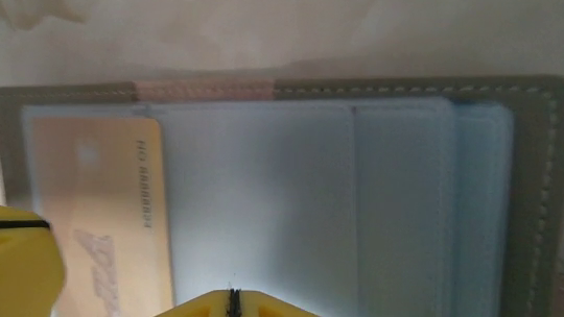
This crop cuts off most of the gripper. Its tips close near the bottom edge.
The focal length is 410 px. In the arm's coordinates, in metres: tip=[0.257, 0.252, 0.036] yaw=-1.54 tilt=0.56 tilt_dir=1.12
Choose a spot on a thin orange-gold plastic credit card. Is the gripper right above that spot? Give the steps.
Thin orange-gold plastic credit card: at (98, 178)
Where the gripper would land: (268, 278)
Offset right in the picture ≈ -0.061 m
Offset up in the picture ≈ 0.020 m
Picture right, in the arm's axes = (cos(yaw), sin(yaw)) = (cos(-1.54), sin(-1.54)) = (0.031, -1.000)
Picture up, in the arm's axes = (-sin(yaw), cos(yaw)) = (1.000, 0.031)
Move = offset right · picture right + offset up · picture up = -0.061 · (0.031, -1.000) + 0.020 · (1.000, 0.031) = (0.018, 0.062) m
Goal = tip + move = (0.257, 0.252) + (0.018, 0.062) = (0.275, 0.314) m
Length of the move = √(0.018² + 0.062²) = 0.065 m
Lined up (within 0.02 m)? 0.065 ≥ 0.02, so no
